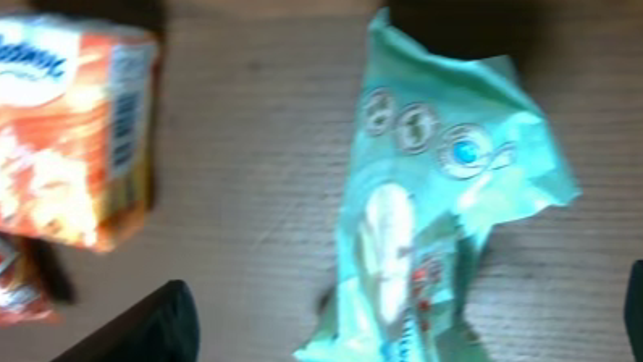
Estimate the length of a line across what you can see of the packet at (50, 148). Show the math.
Real span ~ 7.2 cm
Opposite edges: (46, 238), (58, 17)
Apparent span = sqrt((58 - 46)**2 + (238 - 17)**2) = 221 px
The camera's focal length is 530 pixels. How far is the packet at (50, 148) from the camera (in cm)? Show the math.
Depth = focal length * real span / apparent span = 530 * 7.2 / 221 = 17.3 cm
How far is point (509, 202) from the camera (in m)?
0.137
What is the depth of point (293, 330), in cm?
20.4
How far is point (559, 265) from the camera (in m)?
0.182
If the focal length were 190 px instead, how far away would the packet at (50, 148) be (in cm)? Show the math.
Depth = focal length * real span / apparent span = 190 * 7.2 / 221 = 6.2 cm
